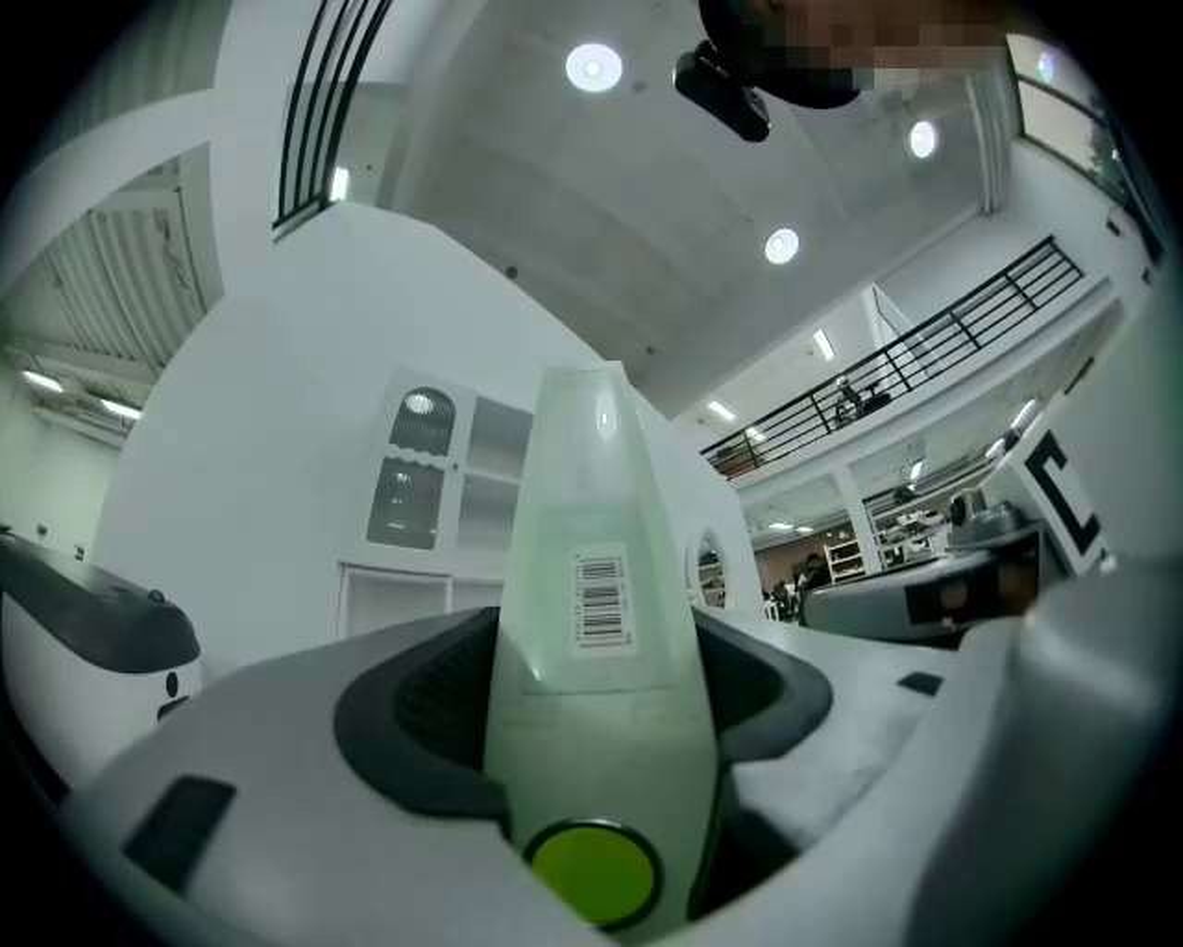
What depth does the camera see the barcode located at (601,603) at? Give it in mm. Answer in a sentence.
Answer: Seen from the camera, the barcode located at (601,603) lies at a depth of 92 millimetres.
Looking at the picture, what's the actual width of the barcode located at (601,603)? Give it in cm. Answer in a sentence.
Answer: To fit around the barcode located at (601,603), the fingers should spread 2 centimetres.
